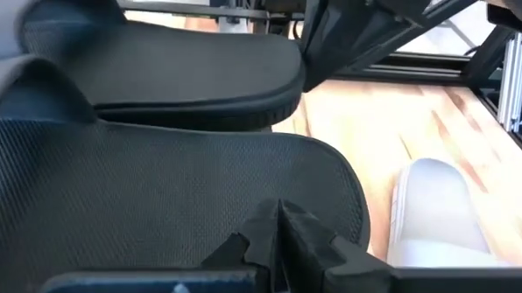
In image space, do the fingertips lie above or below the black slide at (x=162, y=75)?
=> In the picture, the fingertips are below the black slide at (x=162, y=75).
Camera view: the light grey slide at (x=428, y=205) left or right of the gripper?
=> Should be right.
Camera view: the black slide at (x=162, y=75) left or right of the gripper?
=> Should be left.
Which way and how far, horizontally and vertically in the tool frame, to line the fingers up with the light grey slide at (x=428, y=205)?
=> Move the gripper 198 mm right and 108 mm down.
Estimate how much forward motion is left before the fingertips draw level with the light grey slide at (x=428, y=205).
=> Around 197 mm to go.
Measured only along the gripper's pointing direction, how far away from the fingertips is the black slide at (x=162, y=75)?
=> I'd say 66 mm.
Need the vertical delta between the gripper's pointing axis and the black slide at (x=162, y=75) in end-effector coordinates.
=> Move 46 mm up.
